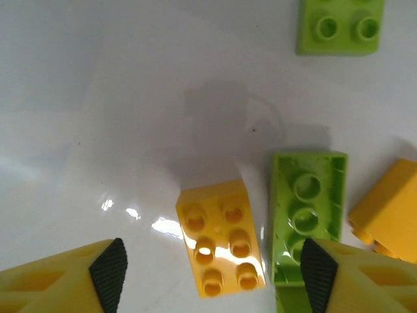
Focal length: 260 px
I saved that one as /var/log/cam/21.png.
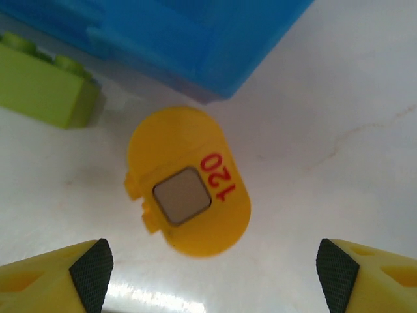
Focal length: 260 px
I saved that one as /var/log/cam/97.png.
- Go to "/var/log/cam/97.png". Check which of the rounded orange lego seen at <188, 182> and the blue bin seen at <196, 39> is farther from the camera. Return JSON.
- {"value": "rounded orange lego"}
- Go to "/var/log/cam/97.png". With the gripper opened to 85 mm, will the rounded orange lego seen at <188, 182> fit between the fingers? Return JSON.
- {"value": true}
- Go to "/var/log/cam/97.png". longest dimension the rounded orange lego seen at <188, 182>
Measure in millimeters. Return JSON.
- {"value_mm": 61}
